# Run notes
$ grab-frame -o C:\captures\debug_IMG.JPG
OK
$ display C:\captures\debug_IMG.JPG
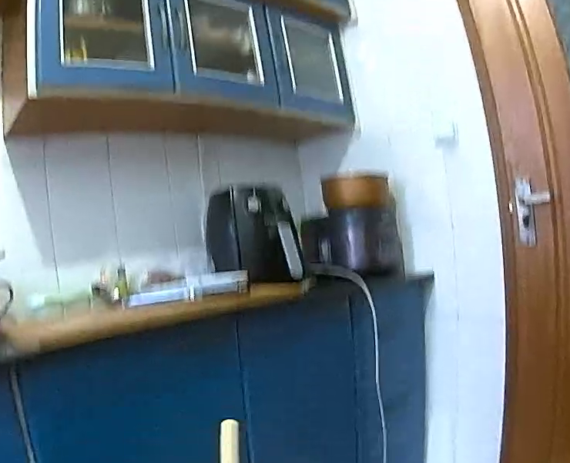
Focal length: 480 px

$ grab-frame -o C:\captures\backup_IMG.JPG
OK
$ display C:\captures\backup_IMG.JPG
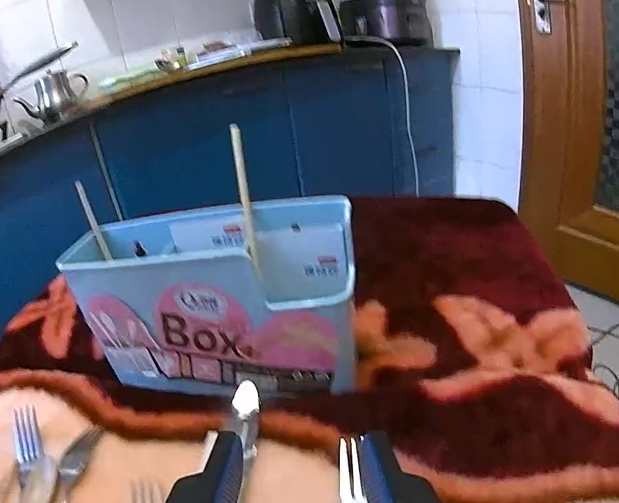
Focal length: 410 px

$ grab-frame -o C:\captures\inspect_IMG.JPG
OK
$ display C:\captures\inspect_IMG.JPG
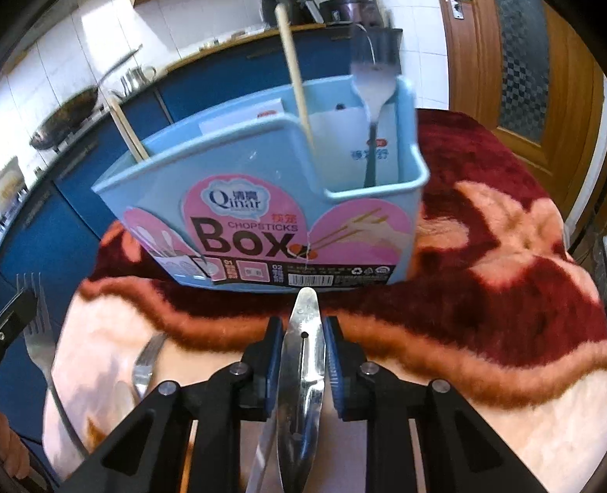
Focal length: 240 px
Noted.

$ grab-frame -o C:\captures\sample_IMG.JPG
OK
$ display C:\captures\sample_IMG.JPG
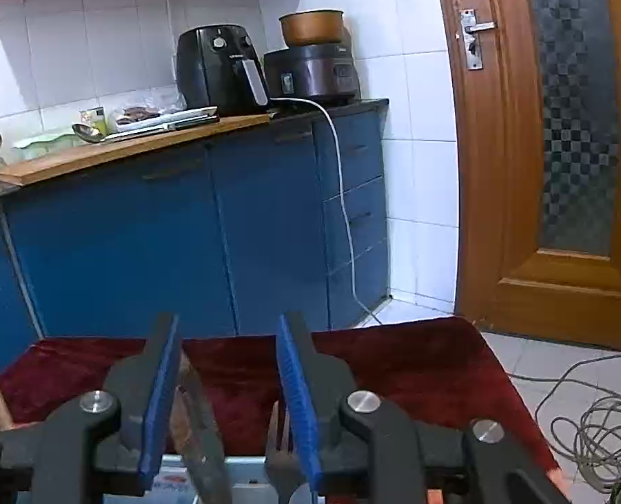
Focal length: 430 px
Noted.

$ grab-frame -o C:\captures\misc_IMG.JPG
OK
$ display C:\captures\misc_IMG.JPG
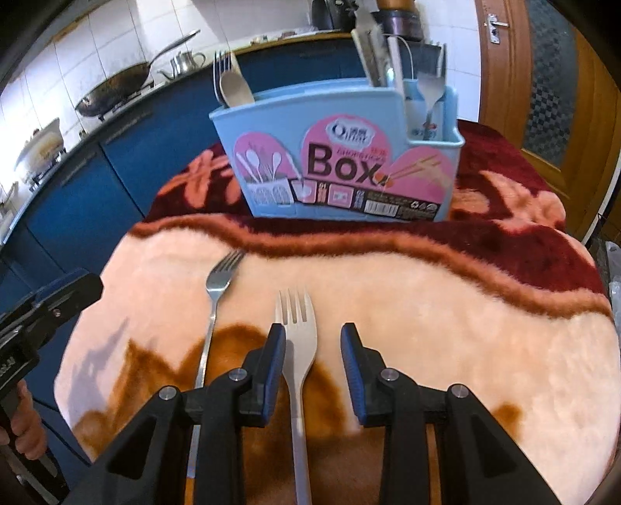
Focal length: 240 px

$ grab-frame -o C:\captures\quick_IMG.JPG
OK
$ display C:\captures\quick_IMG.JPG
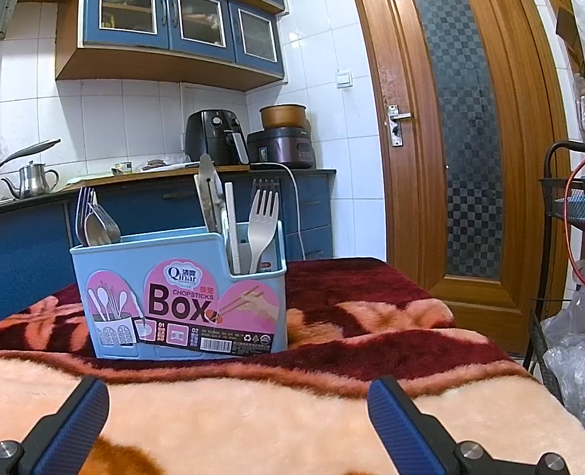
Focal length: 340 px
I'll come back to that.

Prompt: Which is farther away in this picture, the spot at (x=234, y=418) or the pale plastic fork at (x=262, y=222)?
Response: the pale plastic fork at (x=262, y=222)

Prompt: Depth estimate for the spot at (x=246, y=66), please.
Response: 1.47 m

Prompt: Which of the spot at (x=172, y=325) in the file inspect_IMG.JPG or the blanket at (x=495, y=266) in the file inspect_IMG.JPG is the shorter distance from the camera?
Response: the blanket at (x=495, y=266) in the file inspect_IMG.JPG

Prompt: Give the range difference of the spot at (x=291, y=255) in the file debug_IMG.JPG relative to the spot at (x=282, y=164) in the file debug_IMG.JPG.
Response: -0.57 m

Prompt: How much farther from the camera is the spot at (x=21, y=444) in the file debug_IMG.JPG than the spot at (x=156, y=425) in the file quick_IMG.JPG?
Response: 0.45 m

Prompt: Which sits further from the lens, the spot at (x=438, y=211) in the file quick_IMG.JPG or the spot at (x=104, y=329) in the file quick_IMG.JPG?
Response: the spot at (x=438, y=211) in the file quick_IMG.JPG

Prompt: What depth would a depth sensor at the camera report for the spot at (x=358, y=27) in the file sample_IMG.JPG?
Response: 1.36 m

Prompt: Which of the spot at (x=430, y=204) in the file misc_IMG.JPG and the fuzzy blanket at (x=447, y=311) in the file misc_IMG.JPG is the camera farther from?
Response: the spot at (x=430, y=204) in the file misc_IMG.JPG

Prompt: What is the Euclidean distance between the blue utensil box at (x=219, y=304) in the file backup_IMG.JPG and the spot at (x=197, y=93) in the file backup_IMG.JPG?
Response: 0.73 m

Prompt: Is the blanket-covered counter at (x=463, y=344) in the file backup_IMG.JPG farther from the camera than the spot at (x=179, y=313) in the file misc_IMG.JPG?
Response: yes

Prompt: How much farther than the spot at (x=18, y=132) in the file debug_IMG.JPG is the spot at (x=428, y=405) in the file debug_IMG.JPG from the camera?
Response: 0.37 m

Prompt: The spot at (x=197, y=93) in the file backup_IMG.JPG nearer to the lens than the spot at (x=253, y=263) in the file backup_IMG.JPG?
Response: no

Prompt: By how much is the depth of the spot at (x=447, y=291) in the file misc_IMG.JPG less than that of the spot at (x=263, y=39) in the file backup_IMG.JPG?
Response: 1.05 m

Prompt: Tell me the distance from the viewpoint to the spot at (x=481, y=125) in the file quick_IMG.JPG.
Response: 1.18 m

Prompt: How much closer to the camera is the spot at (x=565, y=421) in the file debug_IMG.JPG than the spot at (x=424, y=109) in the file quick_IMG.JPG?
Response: 0.19 m

